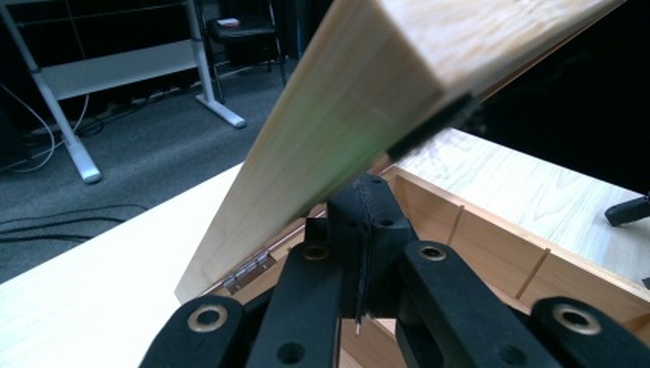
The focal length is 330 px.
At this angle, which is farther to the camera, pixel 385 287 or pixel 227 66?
pixel 227 66

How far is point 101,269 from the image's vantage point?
32.6cm

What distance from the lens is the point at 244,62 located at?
2649 mm

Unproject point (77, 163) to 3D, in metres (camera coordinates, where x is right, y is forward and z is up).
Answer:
(-1.149, 1.530, 0.098)

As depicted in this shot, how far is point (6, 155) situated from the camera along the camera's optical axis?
1585 mm

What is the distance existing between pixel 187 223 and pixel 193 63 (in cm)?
185.2

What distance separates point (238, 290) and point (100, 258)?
0.209 meters

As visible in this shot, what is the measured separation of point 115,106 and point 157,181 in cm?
95.1

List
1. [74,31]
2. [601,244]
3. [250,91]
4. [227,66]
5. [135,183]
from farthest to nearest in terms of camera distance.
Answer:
[227,66] > [250,91] > [74,31] > [135,183] > [601,244]

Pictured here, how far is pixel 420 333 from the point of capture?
0.073m

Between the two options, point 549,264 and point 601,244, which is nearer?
point 549,264

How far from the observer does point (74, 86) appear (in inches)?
64.38

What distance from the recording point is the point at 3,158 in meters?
1.580

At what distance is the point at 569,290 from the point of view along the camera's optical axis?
0.250 metres

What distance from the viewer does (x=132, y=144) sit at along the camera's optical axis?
5.777 ft

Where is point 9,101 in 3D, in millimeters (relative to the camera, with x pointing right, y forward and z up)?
(-1608, 1687, 420)

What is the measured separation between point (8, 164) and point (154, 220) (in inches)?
71.31
